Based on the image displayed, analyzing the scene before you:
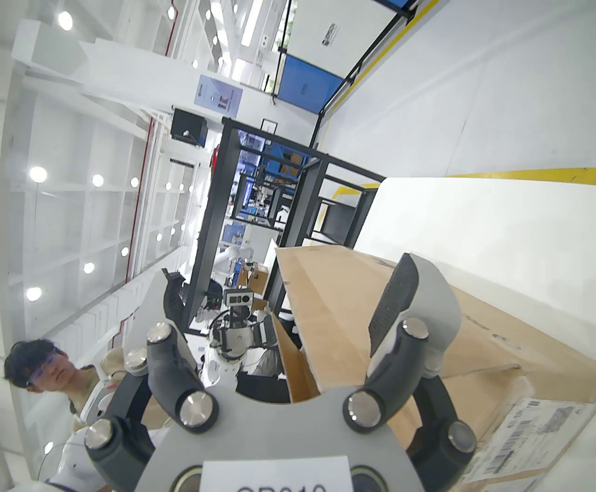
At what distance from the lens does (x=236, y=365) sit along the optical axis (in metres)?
0.511

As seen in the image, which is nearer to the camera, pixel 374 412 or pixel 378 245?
pixel 374 412

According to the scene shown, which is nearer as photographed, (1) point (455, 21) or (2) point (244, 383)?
(2) point (244, 383)

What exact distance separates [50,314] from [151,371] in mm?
4740

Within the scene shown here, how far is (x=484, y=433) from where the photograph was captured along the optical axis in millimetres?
123

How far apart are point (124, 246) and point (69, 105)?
253.7 cm

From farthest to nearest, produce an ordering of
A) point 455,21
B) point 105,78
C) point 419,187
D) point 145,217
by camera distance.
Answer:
point 145,217
point 105,78
point 455,21
point 419,187

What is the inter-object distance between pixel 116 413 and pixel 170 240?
5818mm

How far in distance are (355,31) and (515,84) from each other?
6.779ft

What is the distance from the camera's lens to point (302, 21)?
2.247 meters

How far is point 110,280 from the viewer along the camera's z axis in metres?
4.083

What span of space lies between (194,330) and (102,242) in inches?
165.04

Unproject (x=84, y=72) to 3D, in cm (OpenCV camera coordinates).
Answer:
(-236.6, -194.5, 229.2)

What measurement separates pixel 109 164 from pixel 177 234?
200.9cm

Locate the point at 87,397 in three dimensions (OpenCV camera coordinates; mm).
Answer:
(-856, 631, 871)

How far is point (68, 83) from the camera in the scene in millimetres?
2384

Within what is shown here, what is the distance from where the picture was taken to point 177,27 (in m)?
3.386

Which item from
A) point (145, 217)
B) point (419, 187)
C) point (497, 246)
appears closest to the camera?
point (497, 246)

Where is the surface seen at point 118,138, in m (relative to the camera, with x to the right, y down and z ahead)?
(-2.875, -1.726, 3.539)

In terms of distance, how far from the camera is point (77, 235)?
3.264 metres

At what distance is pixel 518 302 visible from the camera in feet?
0.822

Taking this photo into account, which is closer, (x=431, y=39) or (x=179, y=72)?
(x=431, y=39)

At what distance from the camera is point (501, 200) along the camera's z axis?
11.79 inches
